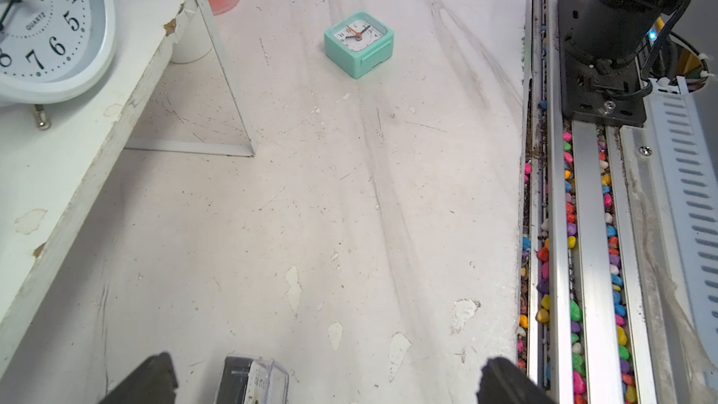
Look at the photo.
The estimated width of the mint green square alarm clock is 0.070 metres.
